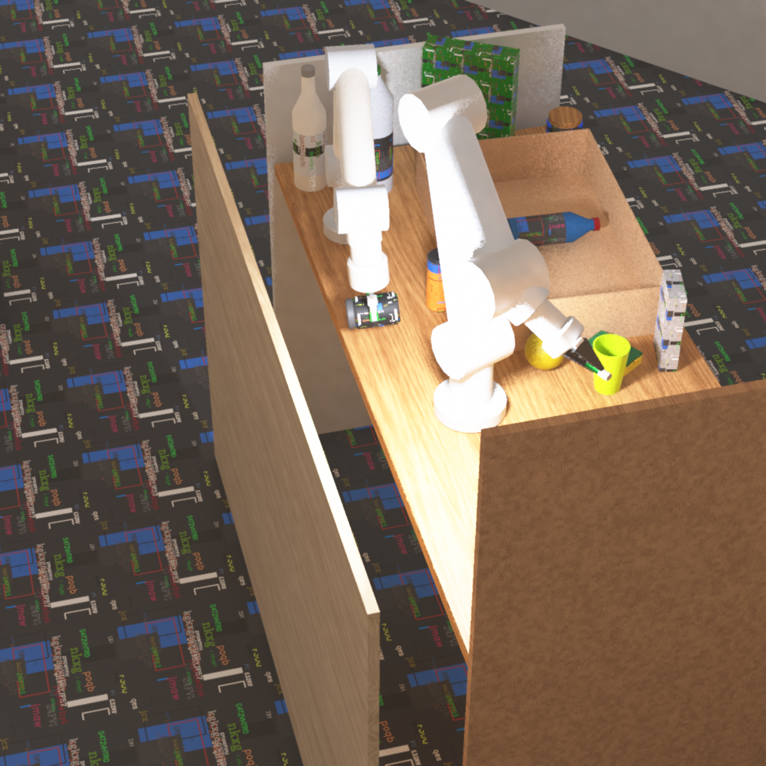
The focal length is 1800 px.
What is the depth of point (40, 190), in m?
5.665
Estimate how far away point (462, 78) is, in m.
3.199
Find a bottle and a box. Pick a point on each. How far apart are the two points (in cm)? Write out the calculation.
Bottle: pixel (552, 227), depth ≈ 390.5 cm
Box: pixel (669, 320), depth ≈ 354.2 cm
Offset in the image plane ≈ 29.0 cm
Depth offset = 390.5 - 354.2 = 36.3 cm
Total distance = sqrt(offset in the image plane^2 + depth offset^2) = sqrt(29.0^2 + 36.3^2) = 46.5 cm
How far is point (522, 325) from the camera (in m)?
3.637
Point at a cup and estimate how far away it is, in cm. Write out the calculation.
Pixel: (612, 361)
Opposite edges: (611, 334), (611, 394)
Size in pixels = 394 - 334 = 60 px
Physical size ≈ 11.8 cm
Depth = focal length * physical size / size in pixels = 1800 * 11.8 / 60 = 354.0 cm
